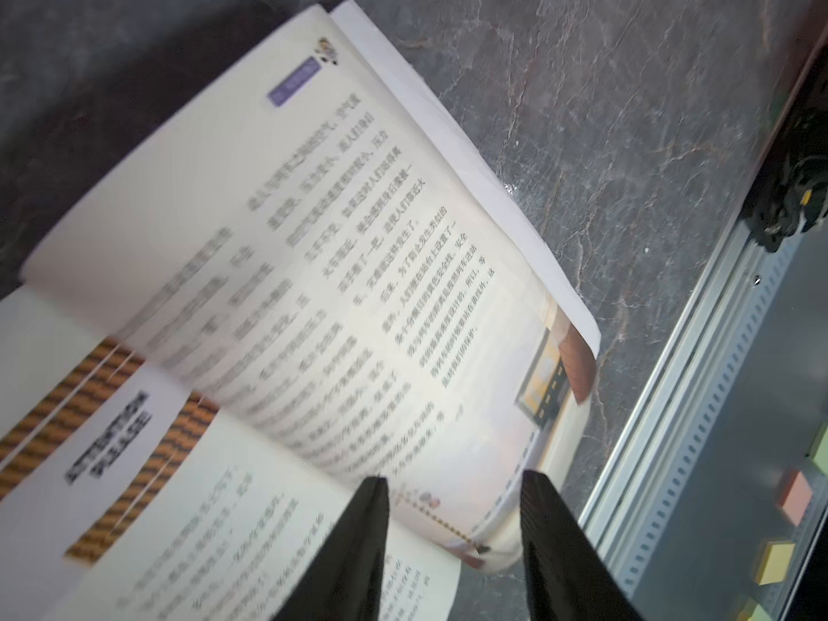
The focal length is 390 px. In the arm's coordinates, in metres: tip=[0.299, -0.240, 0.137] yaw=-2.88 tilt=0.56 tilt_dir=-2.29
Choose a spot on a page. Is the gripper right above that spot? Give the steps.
Page: pixel (284, 248)
Where the gripper would land: (368, 369)
Offset right in the image ~ -0.030 m
Offset up in the image ~ 0.050 m
Image right, in the arm's axes = (cos(yaw), sin(yaw)) = (cos(-2.88), sin(-2.88)) = (-0.966, -0.259)
Image up, in the arm's axes = (-sin(yaw), cos(yaw)) = (0.259, -0.966)
Move = offset right * image right + offset up * image up = -0.030 * (-0.966, -0.259) + 0.050 * (0.259, -0.966) = (0.042, -0.041) m
Target = tip + move = (0.299, -0.240) + (0.042, -0.041) = (0.341, -0.281) m
Length of the move = sqrt(0.042**2 + (-0.041)**2) = 0.059 m
Lined up (within 0.02 m)? 0.059 >= 0.02, so no
